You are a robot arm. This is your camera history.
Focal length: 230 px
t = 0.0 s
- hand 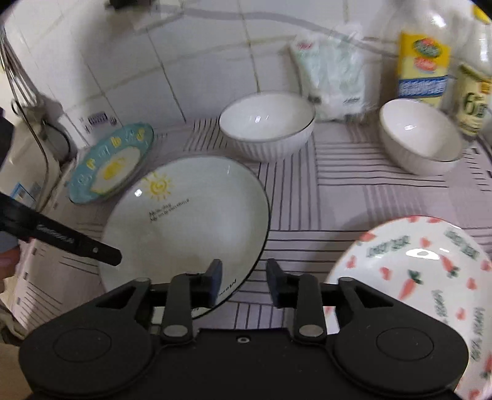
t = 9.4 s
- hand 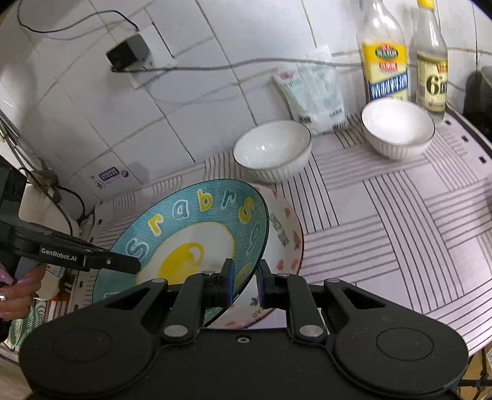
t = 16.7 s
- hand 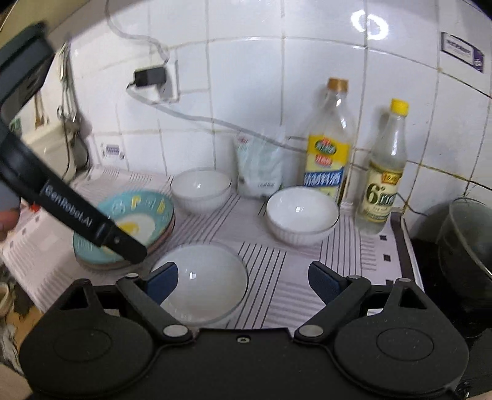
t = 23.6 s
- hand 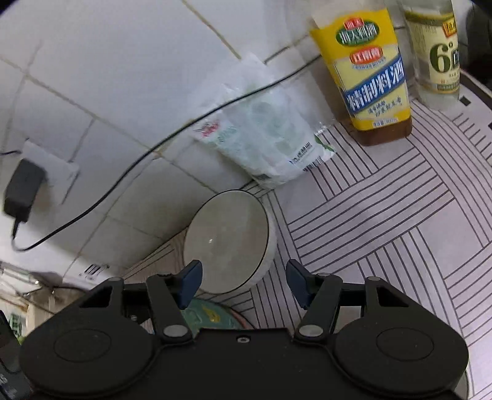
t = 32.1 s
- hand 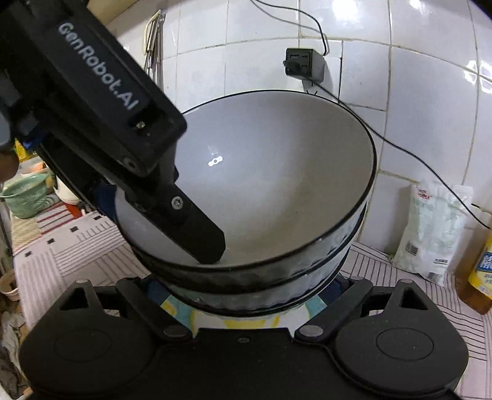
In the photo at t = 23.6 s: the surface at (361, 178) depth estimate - 227mm.
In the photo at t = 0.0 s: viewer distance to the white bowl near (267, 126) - 289mm.
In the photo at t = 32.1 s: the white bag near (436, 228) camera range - 231mm.
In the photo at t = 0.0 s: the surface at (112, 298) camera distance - 70mm.
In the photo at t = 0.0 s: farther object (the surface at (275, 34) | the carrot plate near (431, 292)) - The surface at (275, 34).
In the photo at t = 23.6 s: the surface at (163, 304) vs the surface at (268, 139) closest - The surface at (163, 304).
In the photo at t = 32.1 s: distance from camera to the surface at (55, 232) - 314mm.
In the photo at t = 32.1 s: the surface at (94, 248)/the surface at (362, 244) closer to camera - The surface at (94, 248).
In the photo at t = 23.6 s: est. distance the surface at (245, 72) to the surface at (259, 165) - 98mm.
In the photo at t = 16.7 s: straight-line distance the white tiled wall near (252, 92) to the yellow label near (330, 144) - 177mm.
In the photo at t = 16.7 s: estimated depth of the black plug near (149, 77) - 361mm.
